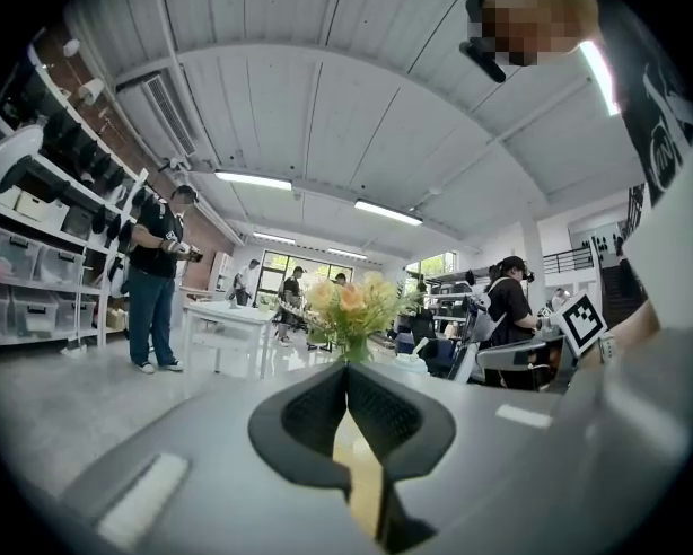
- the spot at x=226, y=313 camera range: 104 cm
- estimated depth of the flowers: 21 cm
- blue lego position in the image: not in this picture
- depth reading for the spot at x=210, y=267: 418 cm
